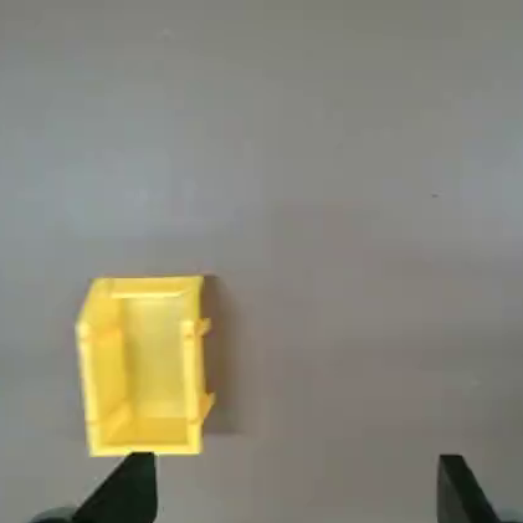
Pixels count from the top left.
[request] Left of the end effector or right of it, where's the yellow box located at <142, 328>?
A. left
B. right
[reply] A
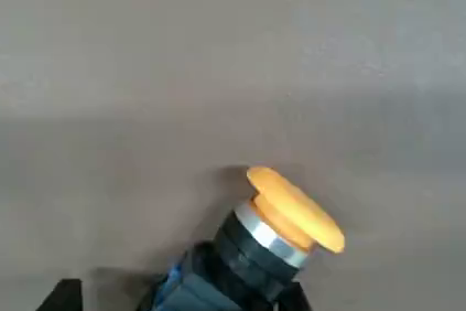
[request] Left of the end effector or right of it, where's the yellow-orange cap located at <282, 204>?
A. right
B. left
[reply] A
